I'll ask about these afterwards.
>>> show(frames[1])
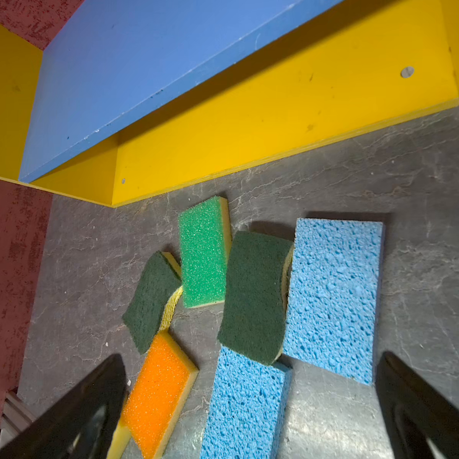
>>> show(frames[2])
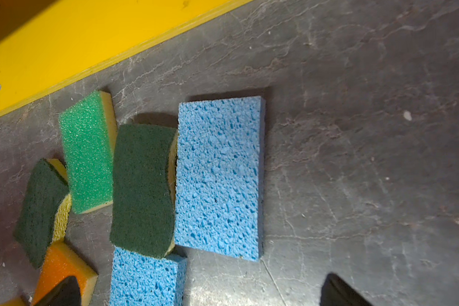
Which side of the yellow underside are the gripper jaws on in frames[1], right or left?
left

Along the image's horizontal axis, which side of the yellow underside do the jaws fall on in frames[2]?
right

